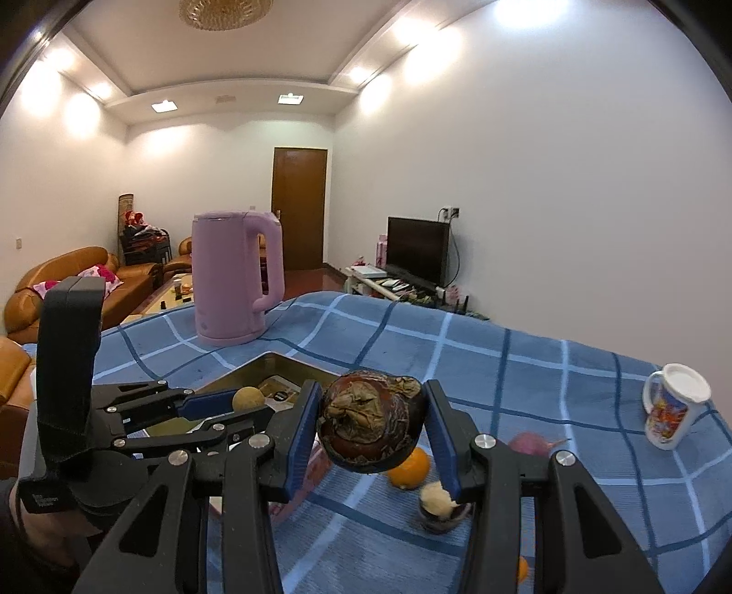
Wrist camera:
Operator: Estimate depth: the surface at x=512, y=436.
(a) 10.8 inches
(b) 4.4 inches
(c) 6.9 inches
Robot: (a)
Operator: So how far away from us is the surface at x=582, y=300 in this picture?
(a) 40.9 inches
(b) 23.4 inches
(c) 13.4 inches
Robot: (a)
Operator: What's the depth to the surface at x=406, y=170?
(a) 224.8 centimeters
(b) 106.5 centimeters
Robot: (a)
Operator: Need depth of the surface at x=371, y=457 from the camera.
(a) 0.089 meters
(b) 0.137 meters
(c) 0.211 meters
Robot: (a)
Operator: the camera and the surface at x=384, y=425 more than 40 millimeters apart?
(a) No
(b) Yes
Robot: (b)
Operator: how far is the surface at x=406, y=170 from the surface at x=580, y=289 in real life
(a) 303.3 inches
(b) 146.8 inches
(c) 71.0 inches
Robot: (c)
